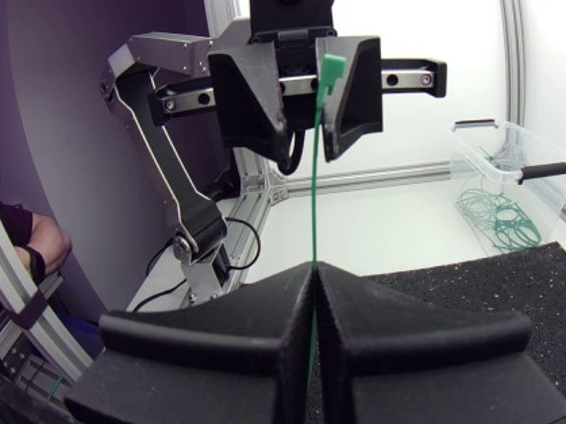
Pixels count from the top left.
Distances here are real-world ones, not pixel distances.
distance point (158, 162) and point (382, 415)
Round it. That's roughly 43 cm.
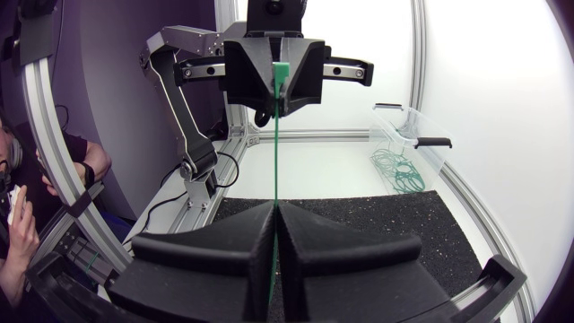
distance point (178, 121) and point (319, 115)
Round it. That's roughly 55 cm.
